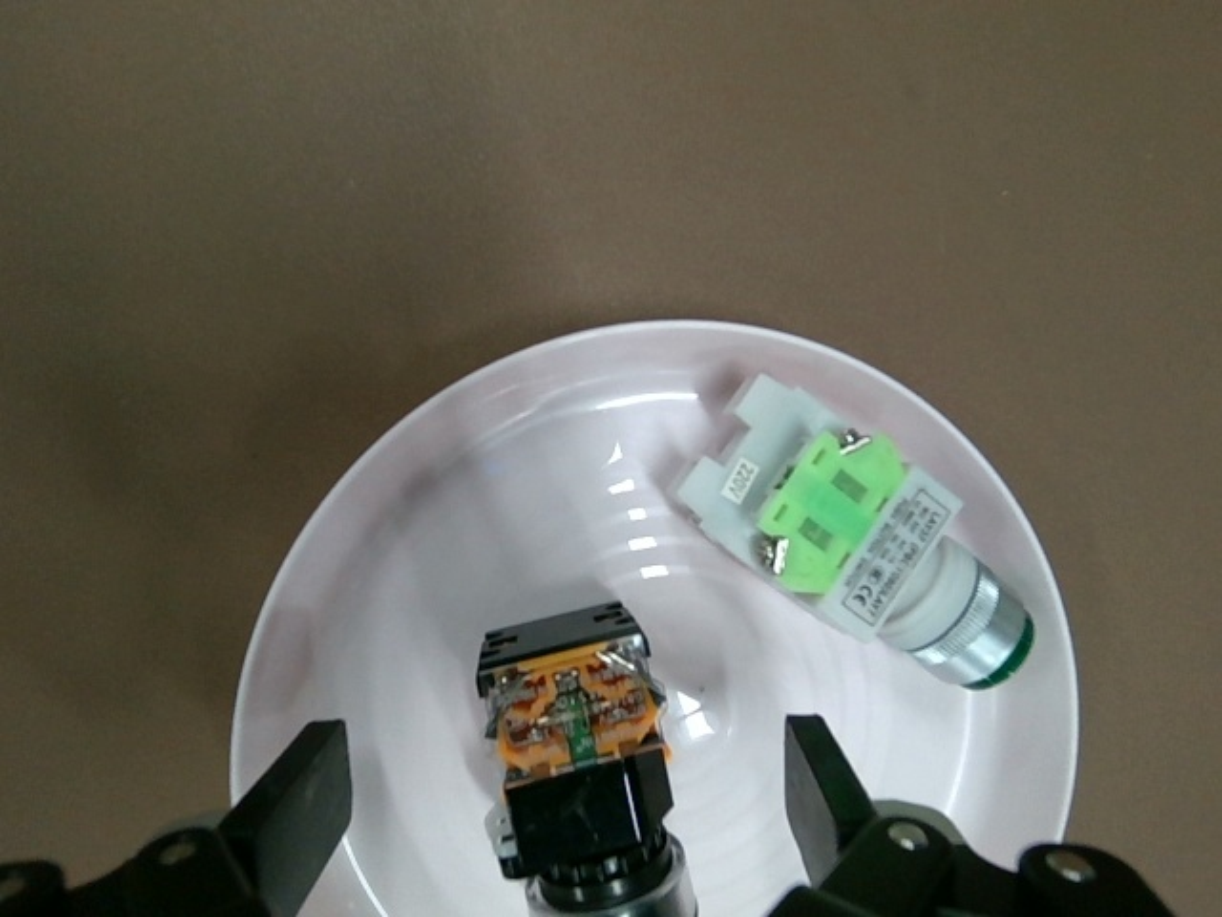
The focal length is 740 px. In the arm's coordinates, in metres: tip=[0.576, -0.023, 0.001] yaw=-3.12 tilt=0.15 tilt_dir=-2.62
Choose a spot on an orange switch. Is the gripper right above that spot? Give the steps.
Orange switch: pixel (575, 734)
Where the gripper would land: (567, 730)
Gap right in the picture ≈ 0.000 m
Gap up in the picture ≈ 0.007 m
Picture right, in the arm's axes = (cos(yaw), sin(yaw)) = (cos(-3.12), sin(-3.12)) = (-1.000, -0.022)
Picture up, in the arm's axes = (-sin(yaw), cos(yaw)) = (0.022, -1.000)
Move = gap right × picture right + gap up × picture up = 0.000 × (-1.000, -0.022) + 0.007 × (0.022, -1.000) = (0.000, -0.007) m
New position = tip + move = (0.576, -0.023) + (0.000, -0.007) = (0.576, -0.030) m
Length of the move = √(0.000² + (-0.007)²) = 0.007 m
Lined up (within 0.02 m)? 0.007 < 0.02, so yes
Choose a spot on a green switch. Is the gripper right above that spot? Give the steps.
Green switch: pixel (860, 545)
Where the gripper would land: (567, 730)
Gap right in the picture ≈ 0.057 m
Gap up in the picture ≈ 0.043 m
Picture right, in the arm's axes = (cos(yaw), sin(yaw)) = (cos(-3.12), sin(-3.12)) = (-1.000, -0.022)
Picture up, in the arm's axes = (-sin(yaw), cos(yaw)) = (0.022, -1.000)
Move = gap right × picture right + gap up × picture up = 0.057 × (-1.000, -0.022) + 0.043 × (0.022, -1.000) = (-0.056, -0.044) m
New position = tip + move = (0.576, -0.023) + (-0.056, -0.044) = (0.520, -0.067) m
Length of the move = √((-0.056)² + (-0.044)²) = 0.071 m
Lined up (within 0.02 m)? 0.071 ≥ 0.02, so no
